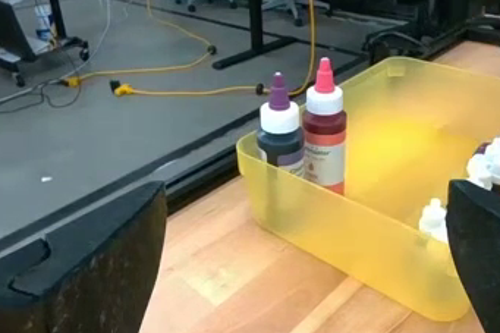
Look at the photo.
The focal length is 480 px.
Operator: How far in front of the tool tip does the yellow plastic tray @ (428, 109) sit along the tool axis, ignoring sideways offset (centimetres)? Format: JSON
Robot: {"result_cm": 38.1}
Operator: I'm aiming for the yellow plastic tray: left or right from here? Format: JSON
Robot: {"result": "right"}
